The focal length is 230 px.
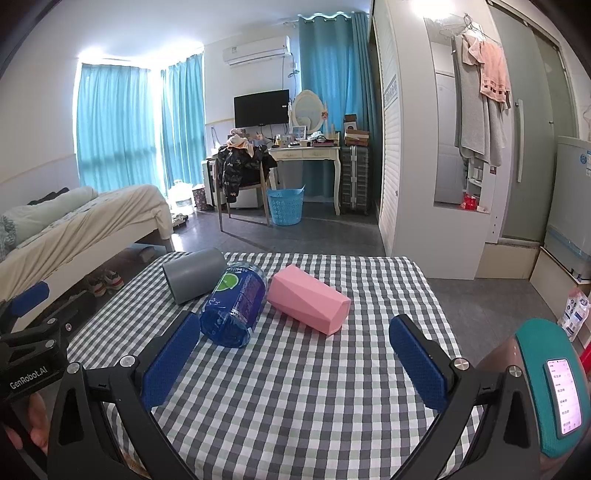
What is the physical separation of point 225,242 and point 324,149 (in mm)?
1306

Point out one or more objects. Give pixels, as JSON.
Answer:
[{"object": "teal mount", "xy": [562, 397]}]

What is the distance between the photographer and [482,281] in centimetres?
110.5

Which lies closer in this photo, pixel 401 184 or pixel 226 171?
pixel 401 184

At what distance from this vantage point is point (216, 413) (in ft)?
0.57

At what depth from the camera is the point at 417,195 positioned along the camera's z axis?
1.02m

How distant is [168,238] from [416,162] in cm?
176.4

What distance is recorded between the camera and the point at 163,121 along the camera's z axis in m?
2.87

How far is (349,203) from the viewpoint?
229.4 cm

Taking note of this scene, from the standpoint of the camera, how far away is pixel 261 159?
6.202 feet

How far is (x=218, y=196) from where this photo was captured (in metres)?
1.94

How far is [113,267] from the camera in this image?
1403 millimetres

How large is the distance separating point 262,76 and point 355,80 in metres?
1.15

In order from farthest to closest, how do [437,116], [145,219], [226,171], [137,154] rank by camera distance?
1. [137,154]
2. [226,171]
3. [145,219]
4. [437,116]

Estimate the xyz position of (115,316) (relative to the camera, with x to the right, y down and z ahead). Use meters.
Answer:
(-0.314, 0.120, 0.292)

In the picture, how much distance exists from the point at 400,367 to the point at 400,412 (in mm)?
60

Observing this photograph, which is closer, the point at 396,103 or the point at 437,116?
the point at 437,116

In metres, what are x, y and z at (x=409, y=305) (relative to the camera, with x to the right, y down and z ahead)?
(0.173, 0.087, 0.308)
